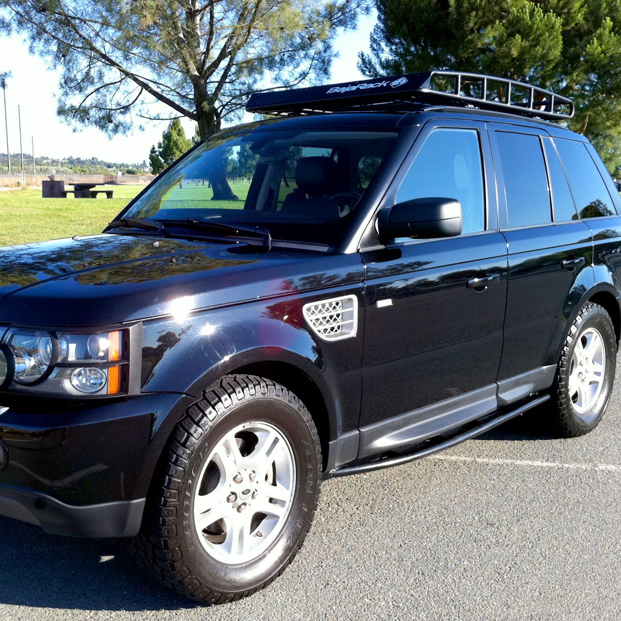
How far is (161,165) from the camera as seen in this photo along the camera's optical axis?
3091 inches

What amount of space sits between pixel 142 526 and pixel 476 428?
6.38 ft

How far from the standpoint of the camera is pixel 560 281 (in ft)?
14.5

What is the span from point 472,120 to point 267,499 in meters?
2.31

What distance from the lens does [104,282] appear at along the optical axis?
270cm

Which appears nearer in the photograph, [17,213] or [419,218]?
[419,218]

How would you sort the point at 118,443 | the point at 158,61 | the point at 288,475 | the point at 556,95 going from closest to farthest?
the point at 118,443
the point at 288,475
the point at 556,95
the point at 158,61

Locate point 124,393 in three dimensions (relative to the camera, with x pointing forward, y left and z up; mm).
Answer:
(2496, 615, -275)

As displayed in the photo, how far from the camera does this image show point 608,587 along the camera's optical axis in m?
3.06

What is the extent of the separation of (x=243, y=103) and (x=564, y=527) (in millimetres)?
15683

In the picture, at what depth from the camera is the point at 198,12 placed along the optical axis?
642 inches

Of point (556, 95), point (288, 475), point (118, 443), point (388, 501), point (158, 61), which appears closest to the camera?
point (118, 443)

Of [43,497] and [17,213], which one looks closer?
[43,497]

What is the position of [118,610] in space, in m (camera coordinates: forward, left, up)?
(2.82, 0.72, -1.12)

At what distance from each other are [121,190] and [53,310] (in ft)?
146

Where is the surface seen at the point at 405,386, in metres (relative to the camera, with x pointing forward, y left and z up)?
(3.51, -0.44, -0.35)

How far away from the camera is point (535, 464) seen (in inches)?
173

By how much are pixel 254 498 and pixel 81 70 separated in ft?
54.2

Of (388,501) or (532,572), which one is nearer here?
(532,572)

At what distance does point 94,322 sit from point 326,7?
17.0 meters

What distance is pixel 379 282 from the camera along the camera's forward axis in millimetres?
3270

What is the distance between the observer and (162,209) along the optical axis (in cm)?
409

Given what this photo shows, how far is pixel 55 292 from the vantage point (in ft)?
8.57
